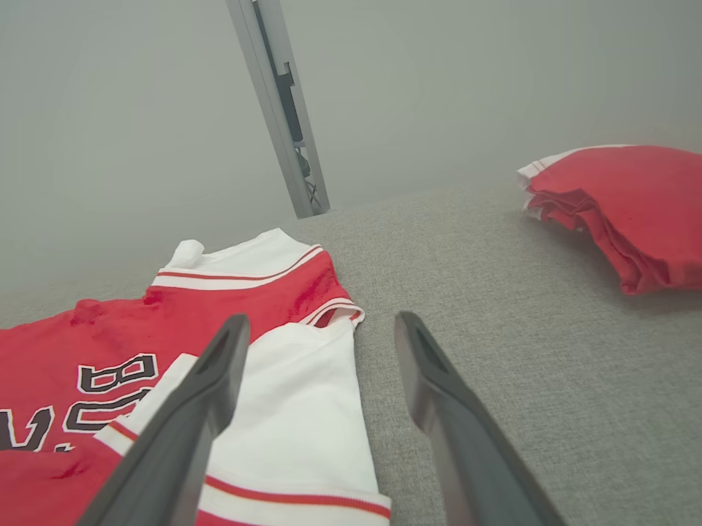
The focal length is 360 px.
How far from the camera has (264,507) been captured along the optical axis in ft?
0.473

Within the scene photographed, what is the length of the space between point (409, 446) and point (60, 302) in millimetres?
386

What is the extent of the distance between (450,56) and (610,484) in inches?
23.87

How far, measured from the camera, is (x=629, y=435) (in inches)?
6.29

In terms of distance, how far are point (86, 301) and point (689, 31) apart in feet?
2.973

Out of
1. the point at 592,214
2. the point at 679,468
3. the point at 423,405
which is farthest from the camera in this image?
the point at 592,214

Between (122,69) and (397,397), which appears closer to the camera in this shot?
(397,397)

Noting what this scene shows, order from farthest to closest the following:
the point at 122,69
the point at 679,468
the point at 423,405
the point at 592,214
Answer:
1. the point at 122,69
2. the point at 592,214
3. the point at 679,468
4. the point at 423,405

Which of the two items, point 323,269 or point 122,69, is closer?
point 323,269

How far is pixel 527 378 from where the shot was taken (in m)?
0.189

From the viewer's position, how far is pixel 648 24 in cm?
57.2

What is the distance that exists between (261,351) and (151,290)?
15.0 cm

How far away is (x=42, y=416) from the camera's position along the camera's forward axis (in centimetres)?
21.5

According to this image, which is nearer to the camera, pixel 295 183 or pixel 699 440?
pixel 699 440

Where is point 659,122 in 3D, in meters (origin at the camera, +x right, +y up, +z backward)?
(0.536, 0.245, -0.659)

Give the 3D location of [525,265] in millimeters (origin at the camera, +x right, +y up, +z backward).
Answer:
(119, -2, -260)

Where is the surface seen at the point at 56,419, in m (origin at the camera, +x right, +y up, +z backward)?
(-0.188, -0.101, -0.211)

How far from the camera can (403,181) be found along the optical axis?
703 millimetres

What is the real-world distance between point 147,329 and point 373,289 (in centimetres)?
17.3

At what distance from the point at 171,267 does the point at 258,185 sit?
0.395 meters

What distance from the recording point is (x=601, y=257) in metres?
0.253

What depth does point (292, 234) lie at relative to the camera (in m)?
0.377

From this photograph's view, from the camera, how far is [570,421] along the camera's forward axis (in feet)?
0.553
